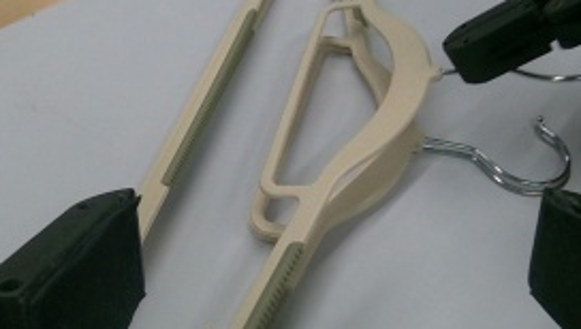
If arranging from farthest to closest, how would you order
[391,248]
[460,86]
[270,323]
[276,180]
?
[460,86] → [276,180] → [391,248] → [270,323]

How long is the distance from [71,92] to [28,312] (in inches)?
10.24

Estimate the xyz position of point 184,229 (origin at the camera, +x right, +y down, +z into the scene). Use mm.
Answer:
(-51, 32, 223)

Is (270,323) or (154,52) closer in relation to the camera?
(270,323)

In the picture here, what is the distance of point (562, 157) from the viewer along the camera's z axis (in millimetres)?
248

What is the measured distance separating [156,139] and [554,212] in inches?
8.55

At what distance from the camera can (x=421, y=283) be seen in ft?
0.67

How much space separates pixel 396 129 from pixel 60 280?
7.17 inches

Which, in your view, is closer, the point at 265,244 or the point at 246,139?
the point at 265,244

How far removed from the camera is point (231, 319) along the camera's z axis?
19.4cm

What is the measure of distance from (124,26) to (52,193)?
0.485ft

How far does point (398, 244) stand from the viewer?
0.22m

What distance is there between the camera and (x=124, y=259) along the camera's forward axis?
8.6cm

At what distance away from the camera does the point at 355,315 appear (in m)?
0.19

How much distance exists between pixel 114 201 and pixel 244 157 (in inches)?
6.56

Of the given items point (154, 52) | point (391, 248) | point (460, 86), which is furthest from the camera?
point (154, 52)

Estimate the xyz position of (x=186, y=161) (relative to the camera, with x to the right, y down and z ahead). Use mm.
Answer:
(-56, -1, 251)

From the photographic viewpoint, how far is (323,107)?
0.28 m

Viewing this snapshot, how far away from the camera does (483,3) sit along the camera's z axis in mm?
344

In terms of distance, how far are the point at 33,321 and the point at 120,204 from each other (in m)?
0.03

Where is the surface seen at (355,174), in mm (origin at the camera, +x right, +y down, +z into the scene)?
(31, 5, 218)

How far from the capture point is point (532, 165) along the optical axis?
0.25 meters

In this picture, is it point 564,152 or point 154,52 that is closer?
point 564,152
